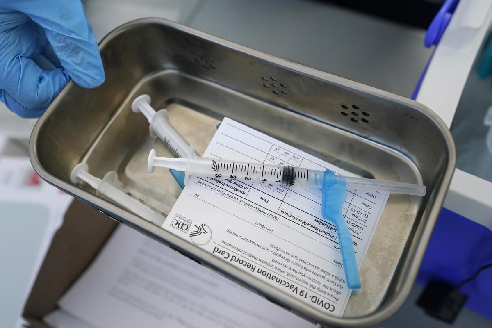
### What distance separates the blue plastic object at [337, 219] from the camera in millimetres?
236 millimeters

### The syringe barrel at [253, 172]: how wide in millimetres?
9 millimeters

### From the image, estimate how long the blue plastic object at [337, 219] really is. (Unit: millimetres)
61 millimeters

